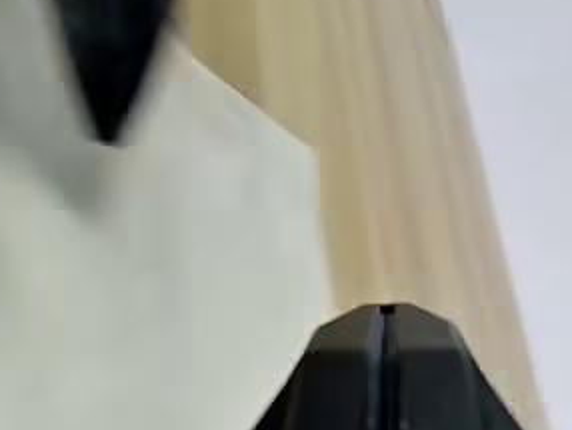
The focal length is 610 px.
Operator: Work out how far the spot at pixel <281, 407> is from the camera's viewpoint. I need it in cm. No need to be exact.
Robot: Roughly 7 cm.
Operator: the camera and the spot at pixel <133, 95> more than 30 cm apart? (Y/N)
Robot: N.
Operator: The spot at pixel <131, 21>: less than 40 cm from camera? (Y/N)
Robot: Y.
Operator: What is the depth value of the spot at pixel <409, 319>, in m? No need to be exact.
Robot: Roughly 0.08 m from the viewpoint.
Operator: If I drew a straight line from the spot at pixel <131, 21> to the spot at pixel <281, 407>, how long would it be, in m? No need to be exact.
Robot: Looks like 0.16 m.
